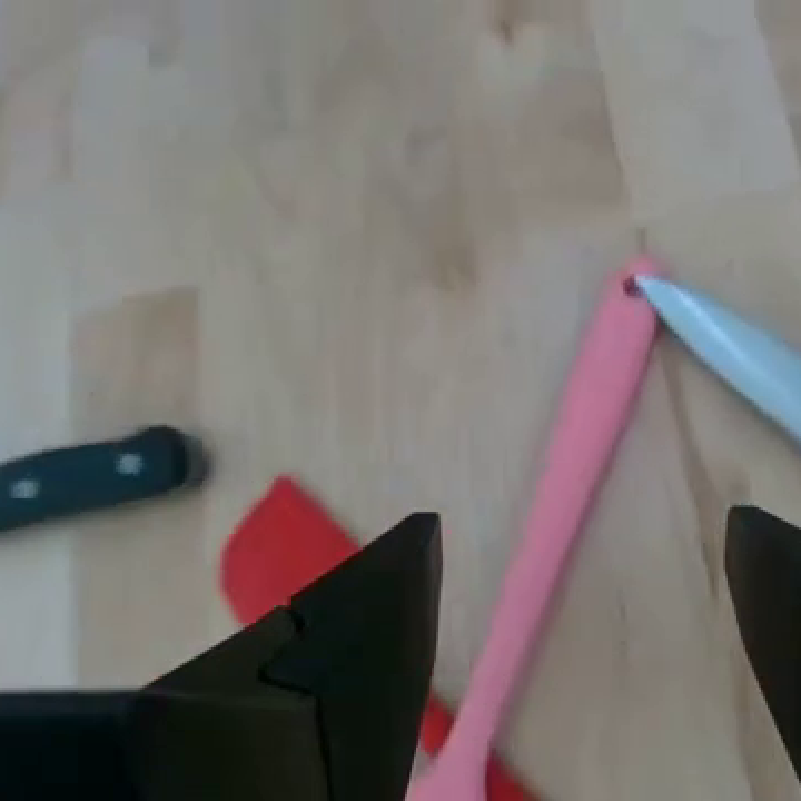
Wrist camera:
how far ahead along the gripper direction is the pink spatula at x=561, y=470
[cm] Answer: Around 7.0 cm to go.
